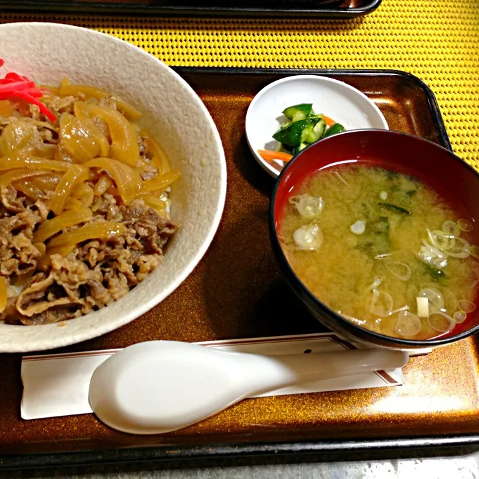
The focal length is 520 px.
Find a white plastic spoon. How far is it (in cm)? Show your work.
Location: (206, 380)
Edges: (89, 396), (406, 354)
Size in the image = sqrt((406 - 89)^2 + (396 - 354)^2) = 320 px
True size: about 12.8 cm
Distance from the camera = focal length * true size / size in the image = 520 * 12.8 / 320 = 20.8 cm
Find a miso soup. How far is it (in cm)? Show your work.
Location: (384, 251)
Edges: (290, 199), (474, 303)
Size in the image = sqrt((474 - 290)^2 + (303 - 199)^2) = 211 px
True size: about 9.1 cm
Distance from the camera = focal length * true size / size in the image = 520 * 9.1 / 211 = 22.4 cm
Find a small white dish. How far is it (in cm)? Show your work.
Location: (322, 103)
Edges: (245, 122), (367, 98)
Size in the image = sqrt((367 - 245)^2 + (122 - 98)^2) = 124 px
True size: about 7.6 cm
Distance from the camera = focal length * true size / size in the image = 520 * 7.6 / 124 = 31.9 cm
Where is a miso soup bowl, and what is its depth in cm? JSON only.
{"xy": [441, 181], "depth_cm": 24.0}
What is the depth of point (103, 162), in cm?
23.3
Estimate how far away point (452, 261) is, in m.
0.22
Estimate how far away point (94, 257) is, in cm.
22.2
